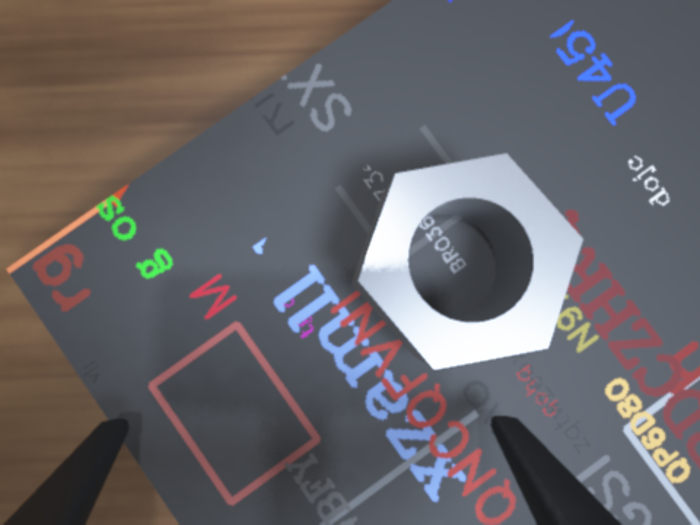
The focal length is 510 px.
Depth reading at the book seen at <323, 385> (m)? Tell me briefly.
It's 0.117 m away.

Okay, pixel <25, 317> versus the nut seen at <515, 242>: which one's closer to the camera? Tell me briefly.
The nut seen at <515, 242> is closest.

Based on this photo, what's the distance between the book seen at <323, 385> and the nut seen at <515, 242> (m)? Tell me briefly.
0.053 m

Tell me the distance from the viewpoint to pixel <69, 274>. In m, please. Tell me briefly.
That's 0.114 m.

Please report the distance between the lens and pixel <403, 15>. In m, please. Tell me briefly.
About 0.124 m.

